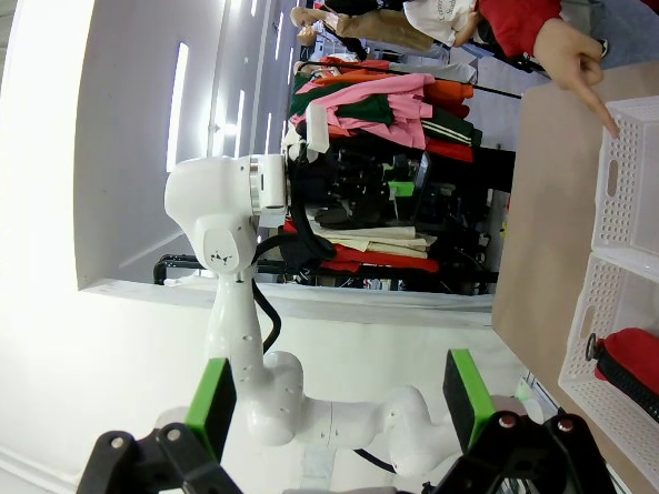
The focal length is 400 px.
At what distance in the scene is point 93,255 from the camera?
1798 mm

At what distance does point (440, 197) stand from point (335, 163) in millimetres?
1460

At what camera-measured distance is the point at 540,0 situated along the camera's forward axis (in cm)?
38.0

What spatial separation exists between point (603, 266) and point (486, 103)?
2949 millimetres

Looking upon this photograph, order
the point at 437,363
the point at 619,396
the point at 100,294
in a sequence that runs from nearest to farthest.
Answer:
the point at 619,396 < the point at 100,294 < the point at 437,363

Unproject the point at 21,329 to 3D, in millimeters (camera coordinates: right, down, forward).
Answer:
(-1545, 413, 1569)

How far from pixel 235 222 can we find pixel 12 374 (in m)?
2.023

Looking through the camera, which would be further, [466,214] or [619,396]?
[466,214]

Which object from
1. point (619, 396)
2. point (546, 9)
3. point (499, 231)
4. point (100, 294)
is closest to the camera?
point (546, 9)

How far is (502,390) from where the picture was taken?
76.72 inches

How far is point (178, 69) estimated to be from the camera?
253.3 cm

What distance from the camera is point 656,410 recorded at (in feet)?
0.954

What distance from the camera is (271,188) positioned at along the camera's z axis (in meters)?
0.519

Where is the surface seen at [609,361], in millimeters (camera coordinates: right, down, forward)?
(342, 140, 394)

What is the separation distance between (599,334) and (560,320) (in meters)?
0.151

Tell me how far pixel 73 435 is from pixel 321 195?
6.717ft

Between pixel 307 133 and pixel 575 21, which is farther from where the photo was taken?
pixel 575 21

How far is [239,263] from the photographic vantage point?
56.0 cm

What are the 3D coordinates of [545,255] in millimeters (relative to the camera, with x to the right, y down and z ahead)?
(434, 18, 731)

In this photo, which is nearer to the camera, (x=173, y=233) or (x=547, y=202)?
(x=547, y=202)

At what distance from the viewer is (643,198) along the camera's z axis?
44.8 cm

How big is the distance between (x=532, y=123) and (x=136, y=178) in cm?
215.9

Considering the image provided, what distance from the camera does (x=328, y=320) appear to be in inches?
72.17
